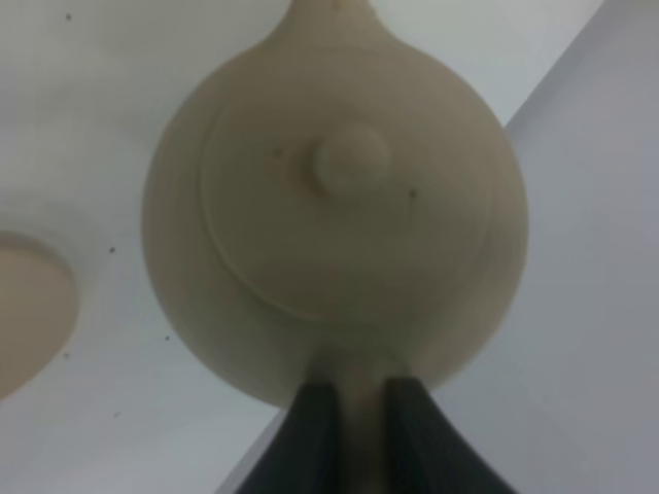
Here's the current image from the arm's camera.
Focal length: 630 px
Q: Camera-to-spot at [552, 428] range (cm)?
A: roughly 49 centimeters
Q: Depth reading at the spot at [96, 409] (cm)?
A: roughly 39 centimeters
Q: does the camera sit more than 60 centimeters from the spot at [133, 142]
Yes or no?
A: no
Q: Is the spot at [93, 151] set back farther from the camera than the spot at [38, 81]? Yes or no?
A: yes
